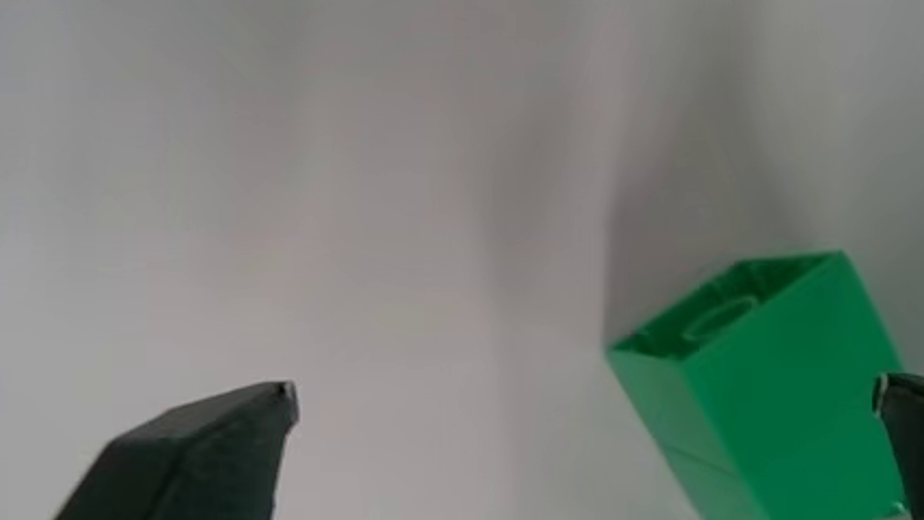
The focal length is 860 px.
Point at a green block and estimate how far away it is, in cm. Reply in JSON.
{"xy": [750, 376], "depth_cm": 12.6}
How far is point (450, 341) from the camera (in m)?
0.145
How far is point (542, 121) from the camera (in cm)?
15.0
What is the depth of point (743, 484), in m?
0.128
